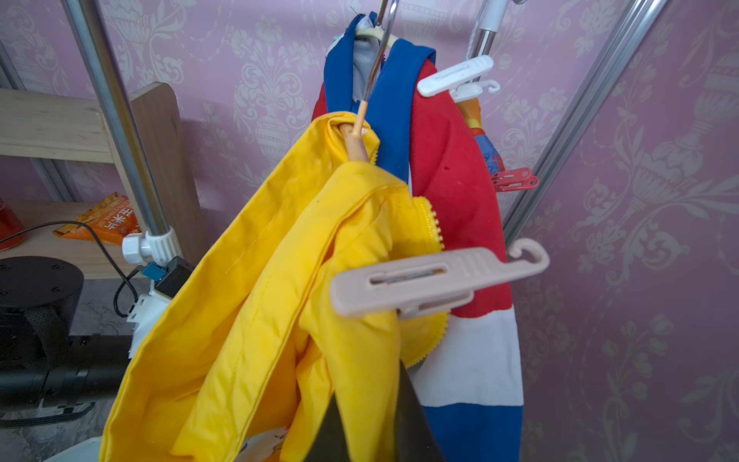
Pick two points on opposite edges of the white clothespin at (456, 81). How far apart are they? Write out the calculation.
Physical size ≈ 2.8 cm
Opposite edges: (452, 66), (462, 101)
Apparent size = sqrt((462 - 452)^2 + (101 - 66)^2) = 36 px
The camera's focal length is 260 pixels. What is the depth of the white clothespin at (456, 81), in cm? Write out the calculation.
Distance = focal length * physical size / apparent size = 260 * 2.8 / 36 = 20.2 cm
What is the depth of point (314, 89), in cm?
53.6
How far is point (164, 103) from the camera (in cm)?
45.3
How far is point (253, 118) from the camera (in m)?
0.582
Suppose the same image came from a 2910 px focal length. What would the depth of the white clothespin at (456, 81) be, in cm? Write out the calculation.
Distance = focal length * physical size / apparent size = 2910 * 2.8 / 36 = 226.3 cm
